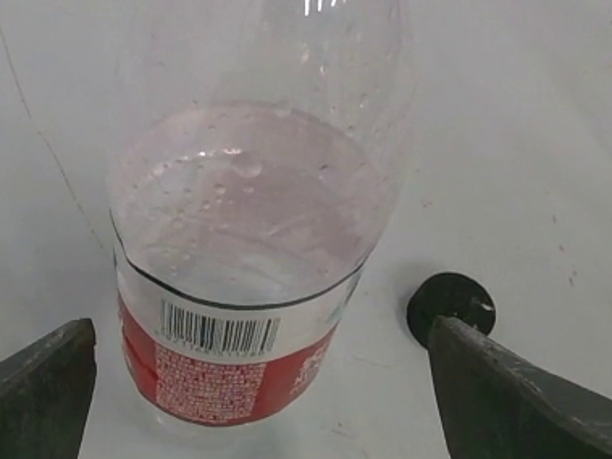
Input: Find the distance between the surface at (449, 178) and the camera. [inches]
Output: 11.0in
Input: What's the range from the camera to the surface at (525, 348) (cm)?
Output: 23.6cm
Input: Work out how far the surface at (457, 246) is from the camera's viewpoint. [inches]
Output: 10.2in
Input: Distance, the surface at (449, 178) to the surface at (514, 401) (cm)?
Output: 18.7cm
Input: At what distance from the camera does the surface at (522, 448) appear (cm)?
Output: 9.9cm
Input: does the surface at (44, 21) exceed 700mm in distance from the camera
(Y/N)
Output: N
